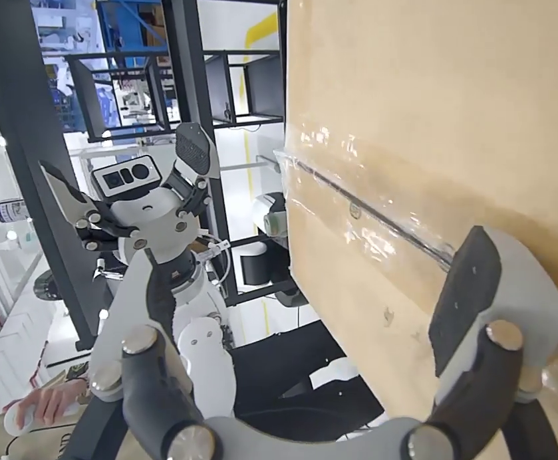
What's the distance between the point at (393, 370) and the point at (20, 153)? (in millimetres) Answer: 685
Say how far the point at (392, 225) is from the point at (112, 197). (in millimetres) Answer: 296
How far is the point at (100, 388) from me, looking through this camera? (in millimetres) Answer: 78
Estimate the distance between the camera and the point at (18, 215). (in millimetres) Answer: 648
How far into the scene is the point at (392, 225), counting from the camera? (in millimetres) Answer: 160
How far is the point at (264, 289) from me, looking through this camera? (in millimetres) Answer: 828
Where along the depth axis is the point at (20, 153), counting from the camera? (in millimetres) Answer: 592
